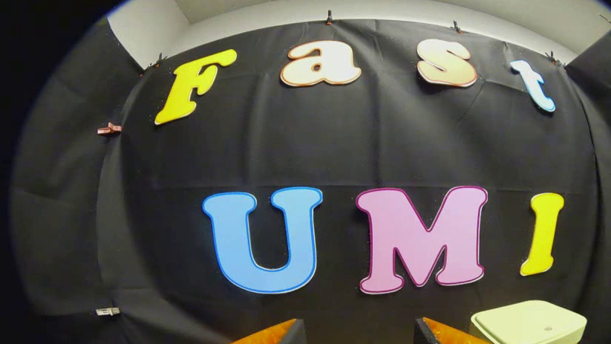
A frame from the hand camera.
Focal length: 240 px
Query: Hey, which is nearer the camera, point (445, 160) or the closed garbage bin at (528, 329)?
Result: the closed garbage bin at (528, 329)
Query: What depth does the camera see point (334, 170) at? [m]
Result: 0.579 meters
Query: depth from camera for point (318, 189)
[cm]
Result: 57.1 centimeters
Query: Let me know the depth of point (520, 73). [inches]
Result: 21.3 inches
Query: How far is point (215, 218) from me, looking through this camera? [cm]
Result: 60.1 centimeters
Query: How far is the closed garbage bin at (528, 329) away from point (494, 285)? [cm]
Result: 28.9 centimeters
